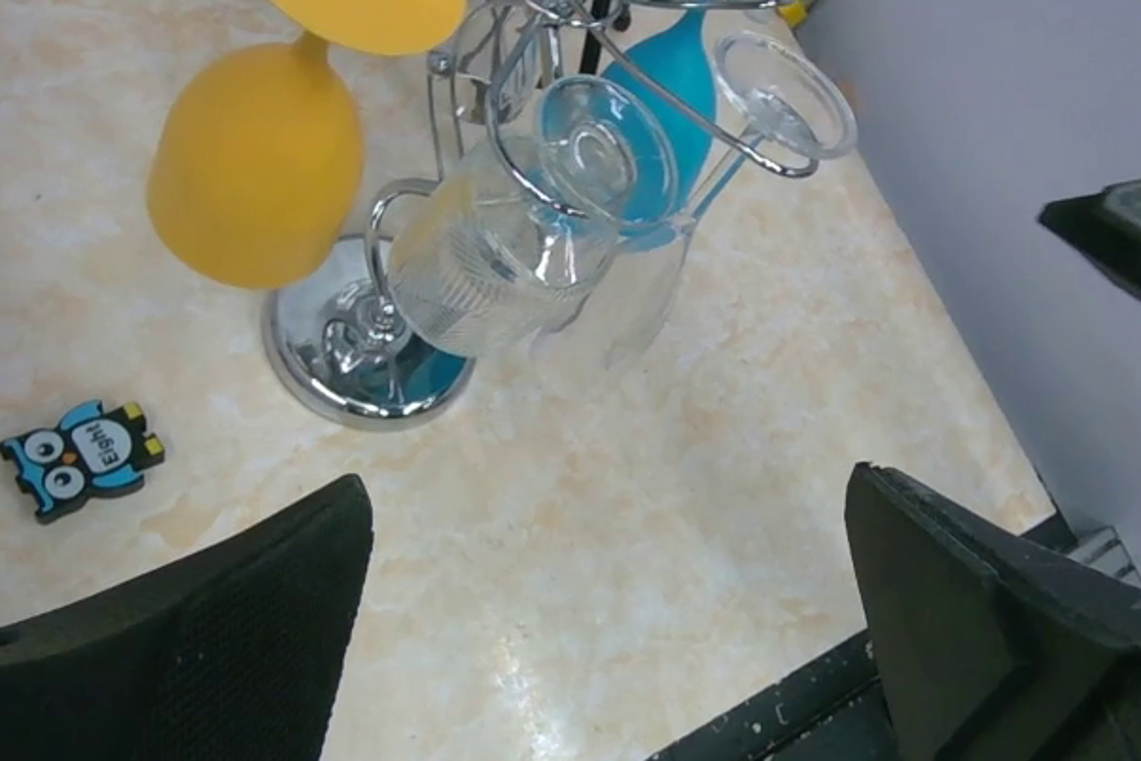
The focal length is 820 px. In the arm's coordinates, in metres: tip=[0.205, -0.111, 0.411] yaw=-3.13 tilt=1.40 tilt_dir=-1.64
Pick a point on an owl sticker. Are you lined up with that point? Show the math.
Owl sticker: at (84, 459)
Going straight down, the gripper lands at: (313, 727)
Offset right in the picture ≈ -0.149 m
Offset up in the picture ≈ 0.127 m
Picture right, in the arm's axes = (cos(yaw), sin(yaw)) = (cos(-3.13), sin(-3.13)) = (-1.000, -0.012)
Picture up, in the arm's axes = (-sin(yaw), cos(yaw)) = (0.012, -1.000)
Move = offset right × picture right + offset up × picture up = -0.149 × (-1.000, -0.012) + 0.127 × (0.012, -1.000) = (0.151, -0.125) m
New position = tip + move = (0.205, -0.111) + (0.151, -0.125) = (0.356, -0.236) m
Length of the move = √(0.151² + (-0.125)²) = 0.196 m
Lined up (within 0.02 m)? 0.196 ≥ 0.02, so no
